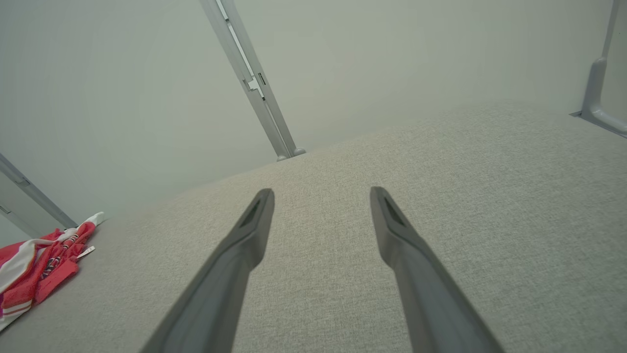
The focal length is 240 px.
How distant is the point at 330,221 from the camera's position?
0.947 ft

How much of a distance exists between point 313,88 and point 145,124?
55.7 centimetres

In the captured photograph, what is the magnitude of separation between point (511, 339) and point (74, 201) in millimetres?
1383

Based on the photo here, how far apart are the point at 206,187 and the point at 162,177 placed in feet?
1.64

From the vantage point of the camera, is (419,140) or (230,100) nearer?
(419,140)

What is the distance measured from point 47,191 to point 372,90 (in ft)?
4.33

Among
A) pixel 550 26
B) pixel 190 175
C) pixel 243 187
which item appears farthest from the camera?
pixel 190 175

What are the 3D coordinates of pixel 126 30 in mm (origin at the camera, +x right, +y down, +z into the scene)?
(-495, -392, 623)

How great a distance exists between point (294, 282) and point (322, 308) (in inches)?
1.60

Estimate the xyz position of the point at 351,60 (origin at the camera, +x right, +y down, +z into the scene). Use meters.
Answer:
(0.110, -0.326, 0.672)

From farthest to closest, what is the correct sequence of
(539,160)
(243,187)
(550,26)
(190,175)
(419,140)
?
1. (190,175)
2. (550,26)
3. (243,187)
4. (419,140)
5. (539,160)

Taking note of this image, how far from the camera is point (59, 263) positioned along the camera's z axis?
1.367 feet

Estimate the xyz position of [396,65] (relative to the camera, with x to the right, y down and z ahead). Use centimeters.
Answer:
(23.7, -31.3, 67.8)

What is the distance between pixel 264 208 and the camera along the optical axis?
9.4 cm

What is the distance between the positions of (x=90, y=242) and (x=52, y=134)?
0.60m

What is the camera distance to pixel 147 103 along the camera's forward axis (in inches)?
29.02

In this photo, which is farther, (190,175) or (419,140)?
(190,175)

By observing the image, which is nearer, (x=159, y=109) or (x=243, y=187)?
(x=243, y=187)

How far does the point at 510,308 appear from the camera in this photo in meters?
0.17

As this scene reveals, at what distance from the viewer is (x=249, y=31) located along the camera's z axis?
63.8 centimetres

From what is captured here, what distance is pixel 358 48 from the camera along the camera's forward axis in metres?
0.66

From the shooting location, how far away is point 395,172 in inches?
12.82

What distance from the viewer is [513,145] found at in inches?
11.65
